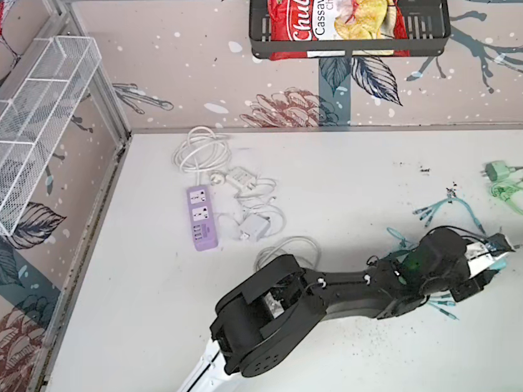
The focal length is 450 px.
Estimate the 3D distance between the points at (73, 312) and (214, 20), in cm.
69.6
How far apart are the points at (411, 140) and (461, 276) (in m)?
0.615
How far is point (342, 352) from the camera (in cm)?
86.8
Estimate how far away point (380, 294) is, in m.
0.648
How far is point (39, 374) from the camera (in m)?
0.878
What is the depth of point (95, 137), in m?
1.168
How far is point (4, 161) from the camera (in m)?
0.761
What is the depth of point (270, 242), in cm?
100.6
